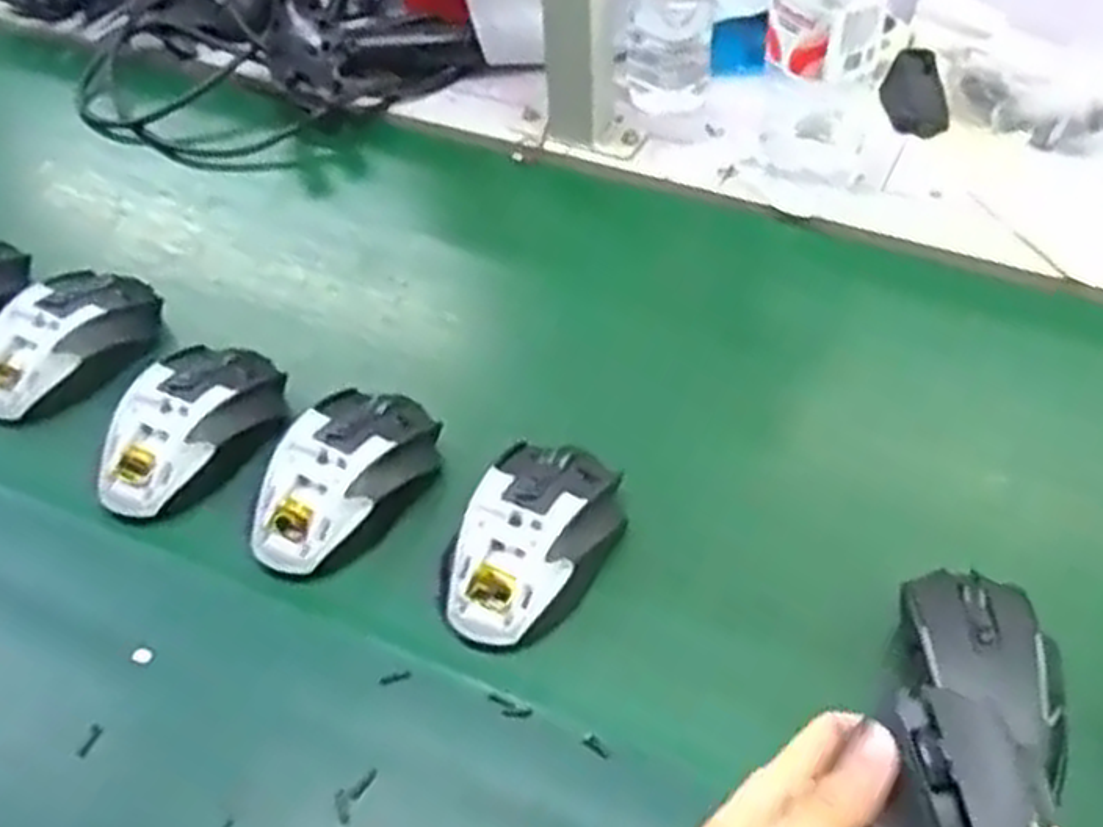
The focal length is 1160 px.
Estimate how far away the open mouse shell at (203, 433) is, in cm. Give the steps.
Edges: (101, 505), (262, 354)
Actual span: about 12.0 cm
Span in the image = sqrt((262 - 101)^2 + (505 - 354)^2) = 221 px
Distance = focal length * actual span / span in the image = 1160 * 12.0 / 221 = 63.0 cm
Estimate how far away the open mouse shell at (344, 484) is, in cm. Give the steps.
Edges: (409, 398), (259, 565)
Actual span: about 11.6 cm
Span in the image = sqrt((409 - 259)^2 + (565 - 398)^2) = 224 px
Distance = focal length * actual span / span in the image = 1160 * 11.6 / 224 = 60.1 cm
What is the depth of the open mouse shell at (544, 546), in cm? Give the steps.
Edges: (589, 452), (462, 639)
Actual span: about 11.1 cm
Span in the image = sqrt((589 - 462)^2 + (639 - 452)^2) = 226 px
Distance = focal length * actual span / span in the image = 1160 * 11.1 / 226 = 57.0 cm
